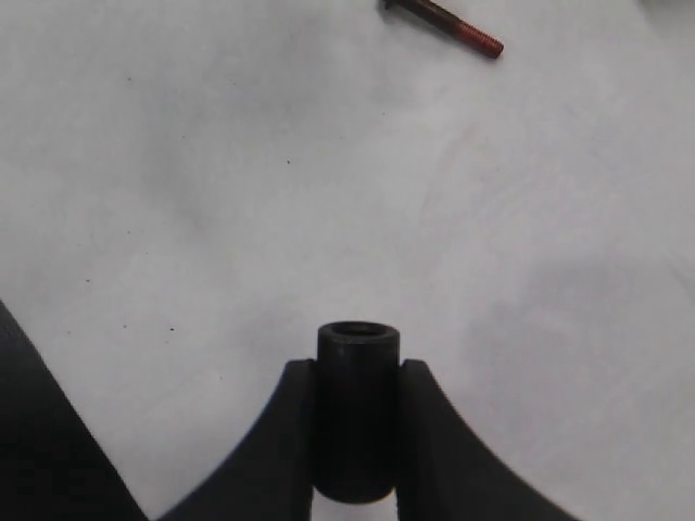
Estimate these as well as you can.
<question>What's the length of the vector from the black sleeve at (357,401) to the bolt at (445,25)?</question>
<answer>24.4 cm.</answer>
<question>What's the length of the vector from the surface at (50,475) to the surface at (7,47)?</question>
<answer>22.6 cm.</answer>
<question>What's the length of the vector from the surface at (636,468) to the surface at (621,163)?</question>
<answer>16.5 cm.</answer>
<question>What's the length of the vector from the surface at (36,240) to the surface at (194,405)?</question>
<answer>12.0 cm.</answer>
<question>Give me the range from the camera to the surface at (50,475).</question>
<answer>27.4 cm.</answer>
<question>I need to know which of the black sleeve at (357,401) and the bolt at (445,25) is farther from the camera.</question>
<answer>The bolt.</answer>
